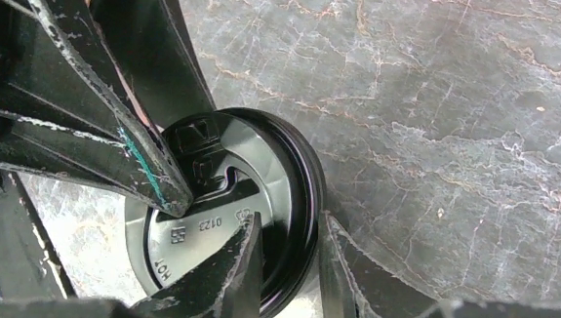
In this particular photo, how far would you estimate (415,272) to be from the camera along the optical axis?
0.218m

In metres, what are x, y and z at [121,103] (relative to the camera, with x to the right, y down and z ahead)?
(-0.051, -0.018, 0.139)

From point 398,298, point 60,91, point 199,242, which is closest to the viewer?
point 398,298

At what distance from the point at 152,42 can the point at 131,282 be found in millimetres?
189

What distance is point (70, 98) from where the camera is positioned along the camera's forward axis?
0.144 metres

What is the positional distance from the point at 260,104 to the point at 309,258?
0.547 feet

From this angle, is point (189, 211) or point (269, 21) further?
point (269, 21)

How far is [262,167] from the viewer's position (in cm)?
15.7

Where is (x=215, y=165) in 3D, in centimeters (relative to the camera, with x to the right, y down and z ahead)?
(-2.6, 0.3, 16.9)

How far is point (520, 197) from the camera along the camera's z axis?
207 millimetres

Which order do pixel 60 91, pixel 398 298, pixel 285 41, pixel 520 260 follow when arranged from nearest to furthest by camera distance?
pixel 398 298
pixel 60 91
pixel 520 260
pixel 285 41

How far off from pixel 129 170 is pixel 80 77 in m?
0.037

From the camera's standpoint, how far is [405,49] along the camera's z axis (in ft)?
0.855

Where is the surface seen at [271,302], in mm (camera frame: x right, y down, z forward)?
(-3, 51, 147)

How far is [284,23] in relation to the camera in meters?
0.311

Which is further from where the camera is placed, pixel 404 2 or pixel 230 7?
pixel 230 7

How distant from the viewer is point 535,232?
19.9 centimetres

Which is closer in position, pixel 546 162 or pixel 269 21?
pixel 546 162

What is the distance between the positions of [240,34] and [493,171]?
0.676ft

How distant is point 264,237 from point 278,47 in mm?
191

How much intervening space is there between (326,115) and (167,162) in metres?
0.138

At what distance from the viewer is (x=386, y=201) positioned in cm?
23.6

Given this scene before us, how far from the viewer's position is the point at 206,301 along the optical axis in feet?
0.246
